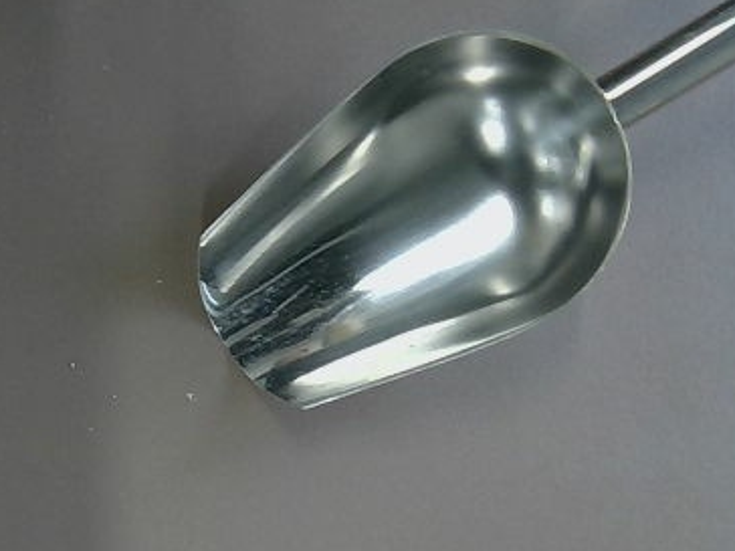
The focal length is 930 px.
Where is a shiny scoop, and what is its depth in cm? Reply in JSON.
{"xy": [425, 235], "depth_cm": 31.7}
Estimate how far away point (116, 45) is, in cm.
33.2
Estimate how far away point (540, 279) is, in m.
0.316
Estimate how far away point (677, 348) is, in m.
0.346
